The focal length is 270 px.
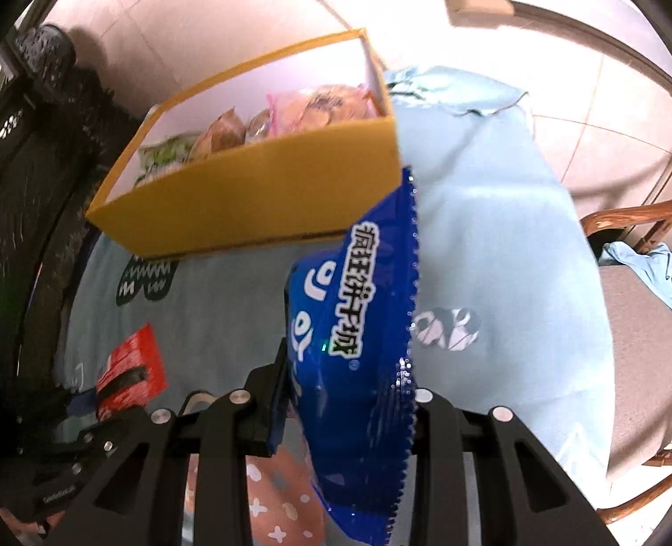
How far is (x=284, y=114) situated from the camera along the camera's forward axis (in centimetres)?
20.4

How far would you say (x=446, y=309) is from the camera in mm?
195

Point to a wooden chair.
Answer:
(635,332)

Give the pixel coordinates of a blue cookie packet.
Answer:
[361,341]

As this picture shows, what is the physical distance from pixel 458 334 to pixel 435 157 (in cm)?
18.7

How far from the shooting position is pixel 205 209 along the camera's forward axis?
205 mm

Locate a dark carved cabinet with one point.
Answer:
(21,164)

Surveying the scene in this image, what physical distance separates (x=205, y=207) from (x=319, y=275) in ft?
0.557

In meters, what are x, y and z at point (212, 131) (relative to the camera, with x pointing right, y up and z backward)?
(-0.151, 0.174, -0.278)

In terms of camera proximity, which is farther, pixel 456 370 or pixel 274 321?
pixel 274 321

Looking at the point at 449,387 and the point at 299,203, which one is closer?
the point at 449,387

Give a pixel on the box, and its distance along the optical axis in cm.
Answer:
(255,200), 19.5 cm

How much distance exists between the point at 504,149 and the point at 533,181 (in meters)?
0.053

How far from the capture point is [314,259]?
8.5cm

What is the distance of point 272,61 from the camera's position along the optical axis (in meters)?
0.267

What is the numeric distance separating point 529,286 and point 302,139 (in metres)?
0.200

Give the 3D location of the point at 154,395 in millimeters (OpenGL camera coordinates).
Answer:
(-106, -71, -121)

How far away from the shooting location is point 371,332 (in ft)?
0.213

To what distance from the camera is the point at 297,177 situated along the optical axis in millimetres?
174

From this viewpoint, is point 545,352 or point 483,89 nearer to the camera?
point 545,352

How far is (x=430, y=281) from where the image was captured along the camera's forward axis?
0.208 metres
